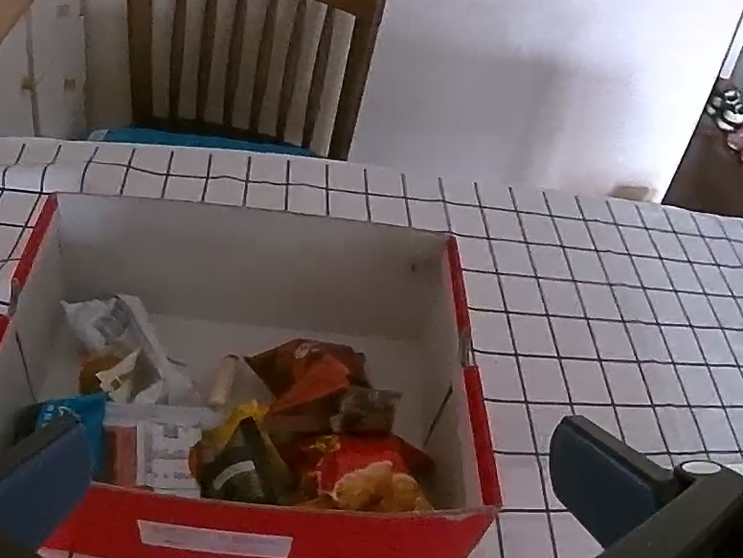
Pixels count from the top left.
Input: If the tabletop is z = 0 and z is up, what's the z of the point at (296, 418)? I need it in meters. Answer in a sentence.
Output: The point at (296, 418) is 0.053 m above the tabletop.
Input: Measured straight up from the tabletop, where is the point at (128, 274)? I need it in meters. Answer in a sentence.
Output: The point at (128, 274) is 0.037 m above the tabletop.
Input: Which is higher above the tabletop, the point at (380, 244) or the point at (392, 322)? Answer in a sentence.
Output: Of the point at (380, 244) and the point at (392, 322), the point at (380, 244) is higher.
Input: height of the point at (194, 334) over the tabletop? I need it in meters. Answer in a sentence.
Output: The point at (194, 334) is 0.000 m above the tabletop.
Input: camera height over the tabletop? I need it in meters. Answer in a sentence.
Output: The lens's height over the tabletop is 0.390 m.
